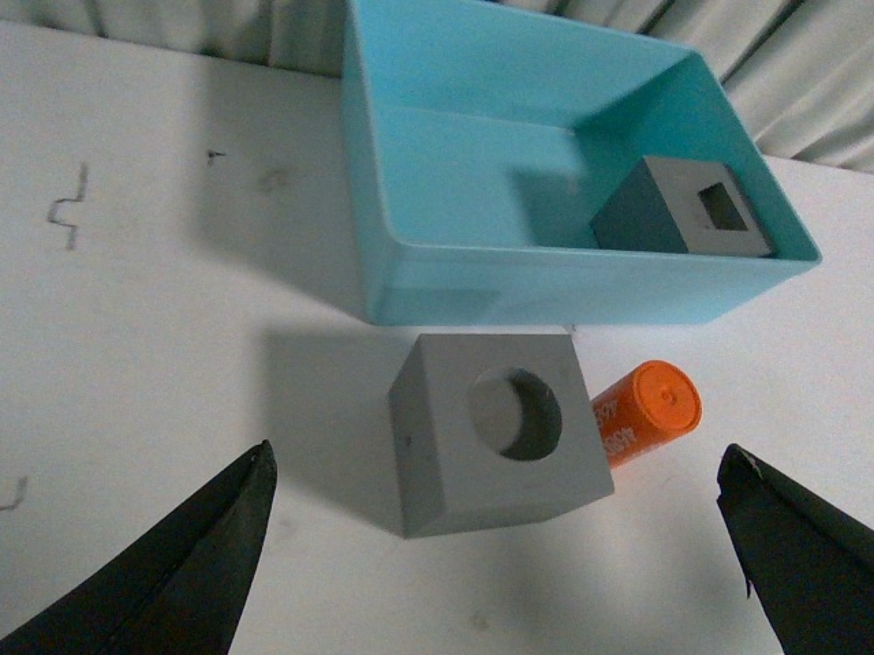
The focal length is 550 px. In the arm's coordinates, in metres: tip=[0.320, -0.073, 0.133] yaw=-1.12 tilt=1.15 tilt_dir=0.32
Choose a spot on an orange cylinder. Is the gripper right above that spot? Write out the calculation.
Orange cylinder: pixel (650, 408)
Going straight down, the gripper lands at: (321, 610)
Offset right in the picture ≈ 0.153 m
Offset up in the picture ≈ 0.096 m
Picture right, in the arm's axes = (cos(yaw), sin(yaw)) = (cos(-1.12), sin(-1.12)) = (0.436, -0.900)
Picture up, in the arm's axes = (-sin(yaw), cos(yaw)) = (0.900, 0.436)
Move = offset right * picture right + offset up * picture up = 0.153 * (0.436, -0.900) + 0.096 * (0.900, 0.436) = (0.153, -0.096) m
Target = tip + move = (0.320, -0.073) + (0.153, -0.096) = (0.473, -0.169) m
Distance to move = sqrt(0.153^2 + (-0.096)^2) = 0.181 m
Lined up (within 0.02 m)? 0.181 >= 0.02, so no
